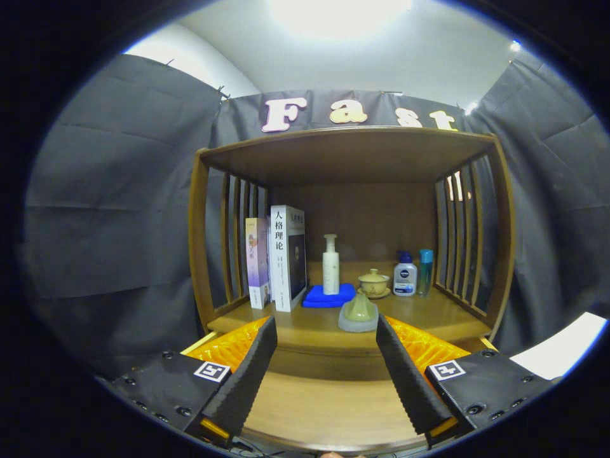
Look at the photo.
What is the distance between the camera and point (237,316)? From the lens, point (237,316) is about 0.395 m away.
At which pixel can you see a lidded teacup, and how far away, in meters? (373,284), 0.465 m
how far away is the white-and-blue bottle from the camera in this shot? The depth of the white-and-blue bottle is 0.465 m.
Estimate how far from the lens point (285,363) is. From the lens, point (285,363) is about 0.287 m away.
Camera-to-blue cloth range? The distance from the camera to the blue cloth is 0.461 m.
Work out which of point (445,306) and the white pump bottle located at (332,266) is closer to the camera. Between point (445,306) and the white pump bottle located at (332,266), the one that comes first in depth is point (445,306).
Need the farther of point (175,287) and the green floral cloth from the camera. This image doesn't seem to have a green floral cloth in it.
